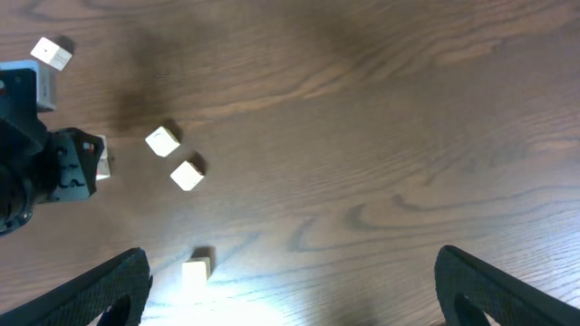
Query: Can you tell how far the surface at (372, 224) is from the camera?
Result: approx. 0.442 m
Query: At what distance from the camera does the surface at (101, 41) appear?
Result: approx. 0.460 m
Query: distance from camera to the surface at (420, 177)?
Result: approx. 0.451 m
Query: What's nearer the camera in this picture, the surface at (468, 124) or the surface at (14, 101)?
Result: the surface at (14, 101)
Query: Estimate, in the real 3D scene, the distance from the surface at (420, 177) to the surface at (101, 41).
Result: approx. 0.543 m
